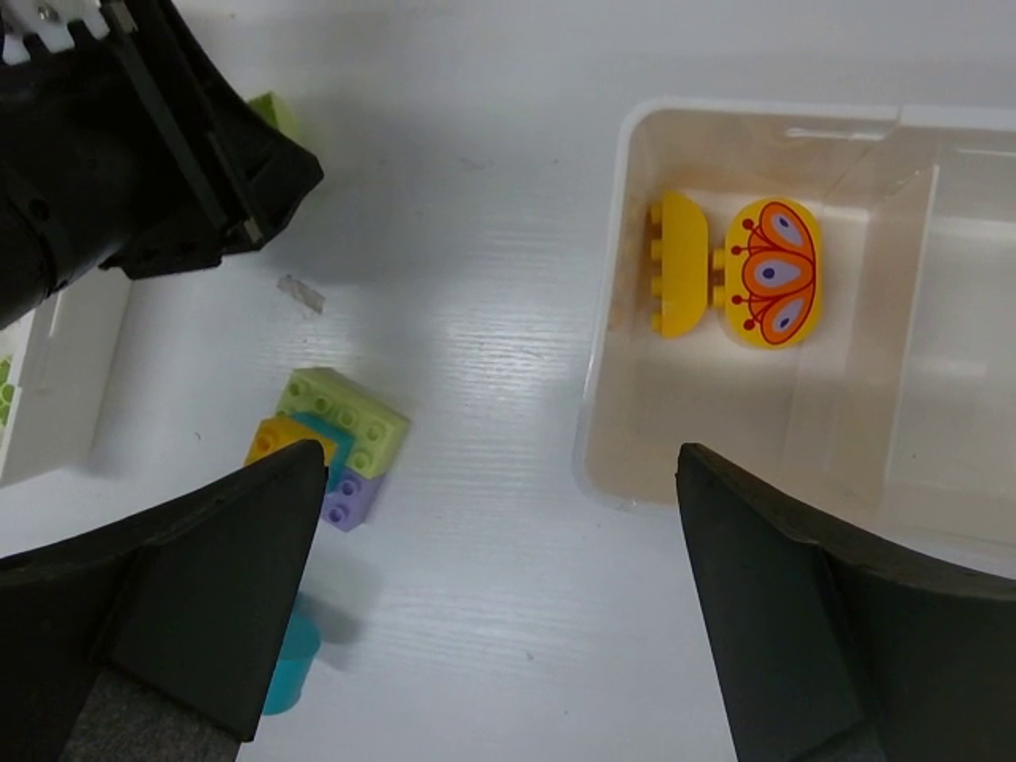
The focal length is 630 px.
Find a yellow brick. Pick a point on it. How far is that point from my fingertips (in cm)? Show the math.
Where the fingertips would meet: at (497, 456), depth ≈ 14.9 cm
Yellow brick: at (680, 262), depth ≈ 26.6 cm
Forward = object depth − fingertip depth = 26.6 − 14.9 = 11.7 cm
Right of the fingertips ≈ 7.3 cm
Down from the fingertips ≈ -6.8 cm
Total distance = √(forward² + right² + down²) = √(11.7² + 7.3² + (-6.8)²) = 15.4 cm
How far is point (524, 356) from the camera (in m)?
0.32
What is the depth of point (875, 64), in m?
0.28
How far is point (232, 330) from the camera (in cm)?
34.7
